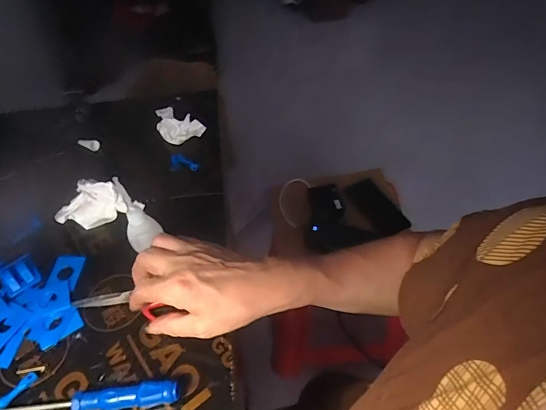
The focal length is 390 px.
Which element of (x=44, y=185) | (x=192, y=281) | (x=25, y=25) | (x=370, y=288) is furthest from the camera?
(x=25, y=25)

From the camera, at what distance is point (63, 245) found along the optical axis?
1.462 feet

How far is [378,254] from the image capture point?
394mm

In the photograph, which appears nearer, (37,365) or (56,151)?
(37,365)

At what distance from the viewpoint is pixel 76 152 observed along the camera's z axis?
536 millimetres

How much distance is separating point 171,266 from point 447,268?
0.233 m

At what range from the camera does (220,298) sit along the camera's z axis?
1.079 ft

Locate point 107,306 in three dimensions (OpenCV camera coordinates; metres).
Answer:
(-0.168, 0.103, 0.393)

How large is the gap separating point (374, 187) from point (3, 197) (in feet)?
2.233

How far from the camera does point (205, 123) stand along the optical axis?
21.50 inches

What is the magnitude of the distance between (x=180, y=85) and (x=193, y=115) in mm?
1031

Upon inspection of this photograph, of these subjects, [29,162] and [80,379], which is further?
[29,162]

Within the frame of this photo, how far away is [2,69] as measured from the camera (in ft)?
5.538

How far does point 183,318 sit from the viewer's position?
13.39 inches

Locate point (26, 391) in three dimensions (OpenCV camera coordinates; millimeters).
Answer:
(-219, 166, 344)

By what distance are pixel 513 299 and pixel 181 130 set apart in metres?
0.450

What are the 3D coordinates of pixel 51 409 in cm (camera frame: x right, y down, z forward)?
(-18.9, 17.4, 33.0)

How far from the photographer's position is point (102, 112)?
0.593 metres

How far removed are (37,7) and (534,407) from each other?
2.012m

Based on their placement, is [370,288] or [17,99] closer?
[370,288]

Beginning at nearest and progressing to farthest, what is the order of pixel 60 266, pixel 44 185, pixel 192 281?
pixel 192 281 < pixel 60 266 < pixel 44 185

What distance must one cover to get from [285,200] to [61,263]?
0.493 m

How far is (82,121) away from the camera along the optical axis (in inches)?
22.55
